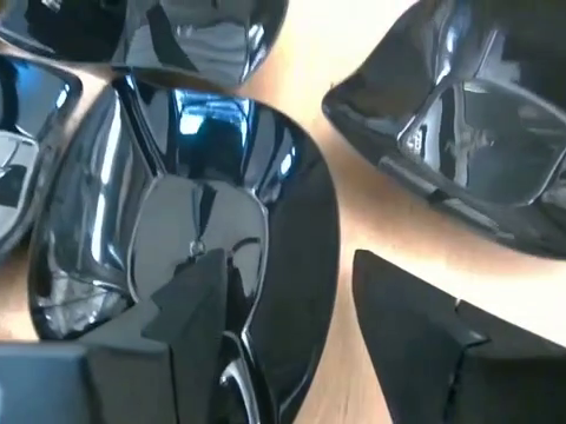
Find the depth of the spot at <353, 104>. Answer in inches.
4.9

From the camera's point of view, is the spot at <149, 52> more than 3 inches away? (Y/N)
Y

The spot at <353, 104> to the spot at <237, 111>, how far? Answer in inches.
1.5

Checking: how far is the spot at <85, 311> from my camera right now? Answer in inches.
4.1

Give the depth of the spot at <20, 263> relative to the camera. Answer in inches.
4.9

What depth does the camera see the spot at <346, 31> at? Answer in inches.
6.5

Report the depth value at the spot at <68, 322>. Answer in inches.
4.0

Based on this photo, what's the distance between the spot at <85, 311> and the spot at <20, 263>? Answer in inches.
1.7

